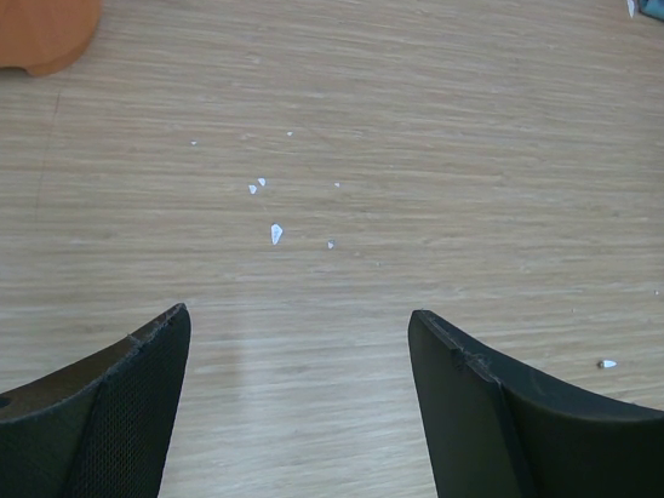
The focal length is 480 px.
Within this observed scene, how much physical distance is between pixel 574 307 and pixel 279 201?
0.995 ft

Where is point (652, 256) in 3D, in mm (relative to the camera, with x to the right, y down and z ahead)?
(340, 8, 513)

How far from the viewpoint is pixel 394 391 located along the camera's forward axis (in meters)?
0.389

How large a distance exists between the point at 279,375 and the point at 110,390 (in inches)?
11.28

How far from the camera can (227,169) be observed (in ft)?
1.264

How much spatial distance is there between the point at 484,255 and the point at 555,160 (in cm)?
14.2

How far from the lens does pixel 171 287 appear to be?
351 mm

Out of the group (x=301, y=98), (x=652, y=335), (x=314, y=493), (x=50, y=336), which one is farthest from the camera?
(x=652, y=335)

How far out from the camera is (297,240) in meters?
0.391

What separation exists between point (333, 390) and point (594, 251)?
0.308 m

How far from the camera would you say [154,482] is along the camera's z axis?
4.35 inches

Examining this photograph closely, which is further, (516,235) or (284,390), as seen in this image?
(516,235)

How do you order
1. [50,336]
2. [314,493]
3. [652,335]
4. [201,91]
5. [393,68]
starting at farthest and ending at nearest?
[652,335]
[393,68]
[201,91]
[314,493]
[50,336]

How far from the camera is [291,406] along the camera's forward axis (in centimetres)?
36.1

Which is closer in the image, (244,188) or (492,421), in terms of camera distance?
(492,421)

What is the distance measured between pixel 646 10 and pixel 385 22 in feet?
1.158

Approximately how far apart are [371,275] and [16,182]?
0.917ft

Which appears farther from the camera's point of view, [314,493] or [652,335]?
[652,335]

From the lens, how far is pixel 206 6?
411mm

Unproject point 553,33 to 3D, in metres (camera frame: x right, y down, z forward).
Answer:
(0.245, -0.239, 0.538)

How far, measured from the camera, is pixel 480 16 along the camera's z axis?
0.509 meters

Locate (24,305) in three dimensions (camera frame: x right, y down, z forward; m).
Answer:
(-0.213, 0.039, 0.317)

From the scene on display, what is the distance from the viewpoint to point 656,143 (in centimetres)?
55.2
